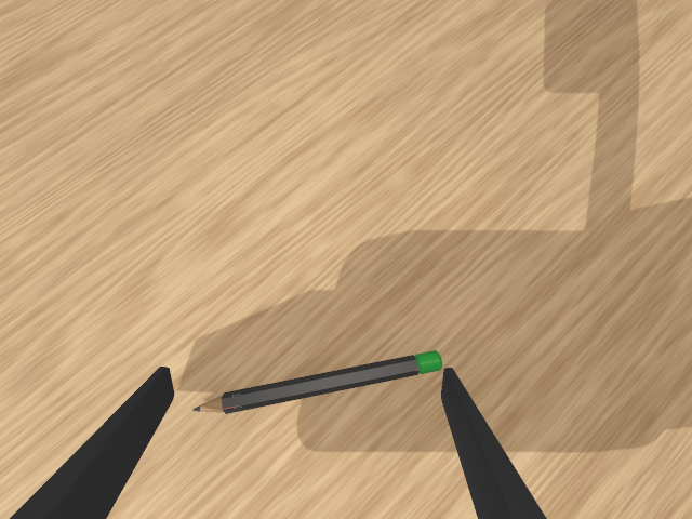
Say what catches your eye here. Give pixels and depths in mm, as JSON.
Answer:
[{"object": "pencil", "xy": [323, 383], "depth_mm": 140}]

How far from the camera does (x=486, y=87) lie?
18.4 centimetres

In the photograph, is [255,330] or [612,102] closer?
[255,330]

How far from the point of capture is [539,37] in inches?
7.55

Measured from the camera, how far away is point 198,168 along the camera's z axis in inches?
6.76

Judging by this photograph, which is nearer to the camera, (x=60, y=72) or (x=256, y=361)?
(x=256, y=361)

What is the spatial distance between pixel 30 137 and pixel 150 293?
0.10m

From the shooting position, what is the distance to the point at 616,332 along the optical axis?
0.15 meters

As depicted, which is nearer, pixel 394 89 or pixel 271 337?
pixel 271 337

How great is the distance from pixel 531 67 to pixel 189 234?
18.4cm

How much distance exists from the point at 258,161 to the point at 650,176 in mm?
181

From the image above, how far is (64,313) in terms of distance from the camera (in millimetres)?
154

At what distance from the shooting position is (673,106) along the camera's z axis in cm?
18.1

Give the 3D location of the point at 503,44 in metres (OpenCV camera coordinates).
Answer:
(0.081, -0.110, 0.191)

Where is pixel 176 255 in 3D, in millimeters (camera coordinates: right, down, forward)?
(-73, -2, 160)

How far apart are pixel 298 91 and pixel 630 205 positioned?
0.16 meters

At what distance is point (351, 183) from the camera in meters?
0.17

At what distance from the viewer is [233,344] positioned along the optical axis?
151mm
